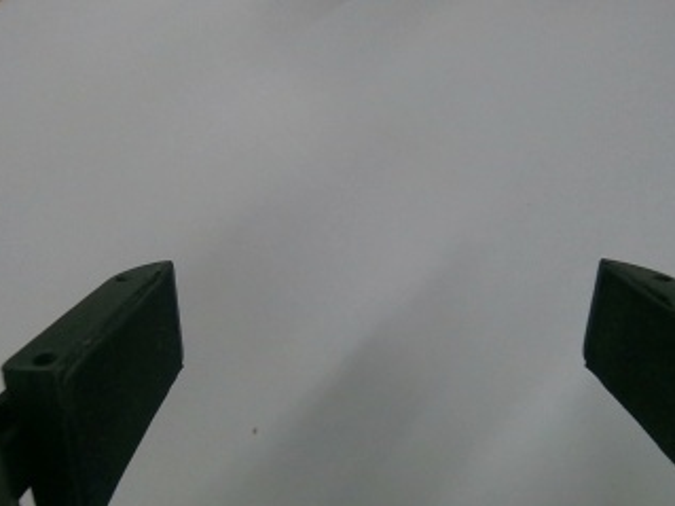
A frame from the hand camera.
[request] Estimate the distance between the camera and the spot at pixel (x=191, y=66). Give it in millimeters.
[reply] 246
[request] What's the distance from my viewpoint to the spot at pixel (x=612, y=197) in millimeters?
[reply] 170
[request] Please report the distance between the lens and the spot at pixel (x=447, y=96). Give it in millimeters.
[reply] 208
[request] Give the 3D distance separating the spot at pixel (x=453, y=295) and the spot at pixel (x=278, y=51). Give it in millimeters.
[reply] 163
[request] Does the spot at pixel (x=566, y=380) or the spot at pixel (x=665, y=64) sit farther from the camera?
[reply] spot at pixel (x=665, y=64)
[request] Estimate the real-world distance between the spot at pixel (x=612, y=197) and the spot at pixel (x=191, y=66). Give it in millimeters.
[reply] 212
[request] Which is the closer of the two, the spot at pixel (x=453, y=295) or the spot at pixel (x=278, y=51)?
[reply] spot at pixel (x=453, y=295)
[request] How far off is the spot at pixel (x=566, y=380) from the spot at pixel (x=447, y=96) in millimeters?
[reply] 130
